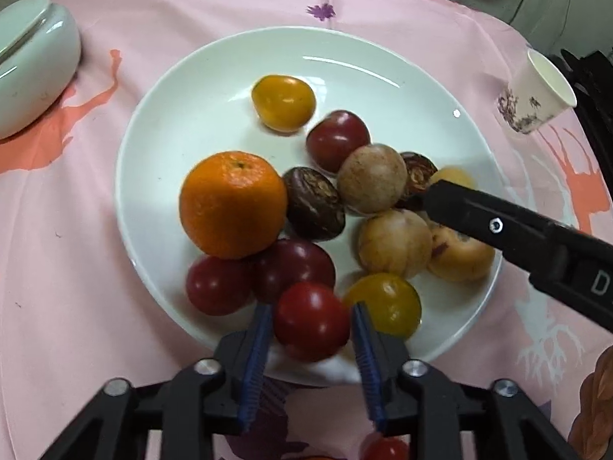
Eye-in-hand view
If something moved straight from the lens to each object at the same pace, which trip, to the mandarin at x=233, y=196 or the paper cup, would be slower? The paper cup.
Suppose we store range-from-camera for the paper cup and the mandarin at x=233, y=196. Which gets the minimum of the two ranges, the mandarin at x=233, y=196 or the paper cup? The mandarin.
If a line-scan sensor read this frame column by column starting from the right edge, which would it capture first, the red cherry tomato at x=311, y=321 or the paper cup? The paper cup.
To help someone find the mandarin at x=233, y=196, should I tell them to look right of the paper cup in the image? No.
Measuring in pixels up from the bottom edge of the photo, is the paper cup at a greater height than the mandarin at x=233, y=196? Yes.
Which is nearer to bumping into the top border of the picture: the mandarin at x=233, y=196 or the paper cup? The paper cup.
